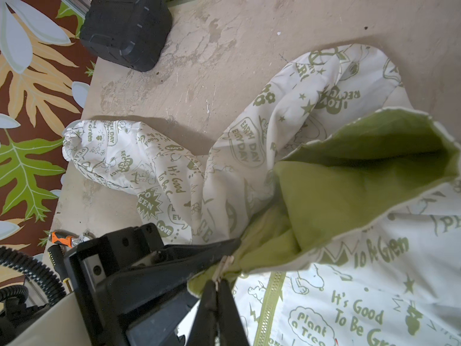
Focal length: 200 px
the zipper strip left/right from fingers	71 mm right.
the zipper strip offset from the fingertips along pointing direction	102 mm.
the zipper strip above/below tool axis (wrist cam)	146 mm down.
